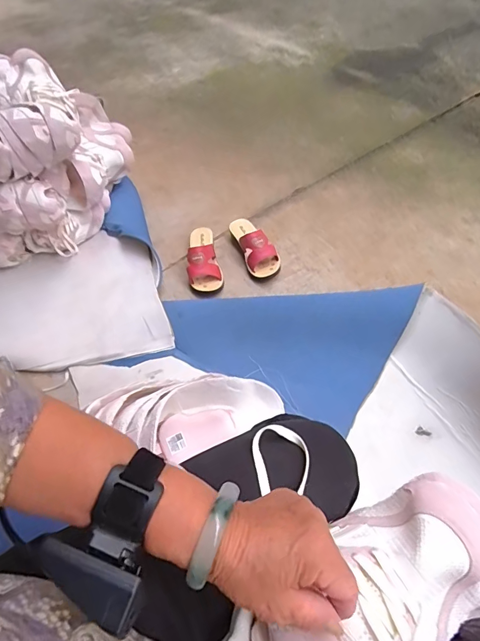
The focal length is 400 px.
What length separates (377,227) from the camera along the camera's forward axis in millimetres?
1112

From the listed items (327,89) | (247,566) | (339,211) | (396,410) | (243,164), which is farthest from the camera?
(327,89)

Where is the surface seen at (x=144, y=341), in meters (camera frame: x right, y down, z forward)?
(-0.222, 0.050, 0.939)

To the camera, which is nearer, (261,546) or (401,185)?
(261,546)

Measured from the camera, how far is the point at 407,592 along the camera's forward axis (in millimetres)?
299

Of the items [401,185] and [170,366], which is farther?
[401,185]

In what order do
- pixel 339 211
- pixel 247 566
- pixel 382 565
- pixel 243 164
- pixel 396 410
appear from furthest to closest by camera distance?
1. pixel 243 164
2. pixel 339 211
3. pixel 396 410
4. pixel 382 565
5. pixel 247 566

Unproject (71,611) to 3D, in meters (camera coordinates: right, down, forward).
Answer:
(-0.116, 0.199, 0.276)

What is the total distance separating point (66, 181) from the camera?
1.108 meters

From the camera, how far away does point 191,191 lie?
128.2 centimetres

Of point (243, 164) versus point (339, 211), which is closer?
point (339, 211)

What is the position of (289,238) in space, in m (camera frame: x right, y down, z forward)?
(0.136, -0.229, 1.119)

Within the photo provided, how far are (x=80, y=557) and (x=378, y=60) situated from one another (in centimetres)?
215.3

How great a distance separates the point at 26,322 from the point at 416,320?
914mm

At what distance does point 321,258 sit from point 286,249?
99 millimetres

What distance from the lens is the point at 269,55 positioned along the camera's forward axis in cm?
193.3

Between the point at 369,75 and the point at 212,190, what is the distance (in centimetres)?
104.0

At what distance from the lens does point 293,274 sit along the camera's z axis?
40.71 inches

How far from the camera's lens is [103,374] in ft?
2.977

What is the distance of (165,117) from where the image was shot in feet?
5.252

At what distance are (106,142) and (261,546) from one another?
1.181 m

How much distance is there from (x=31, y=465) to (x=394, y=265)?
3.159 ft

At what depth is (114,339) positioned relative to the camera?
93.9 cm
